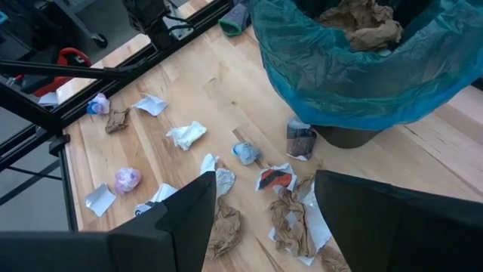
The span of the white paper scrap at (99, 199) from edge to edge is 4.4 cm.
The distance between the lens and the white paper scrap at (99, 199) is 49.4 cm.
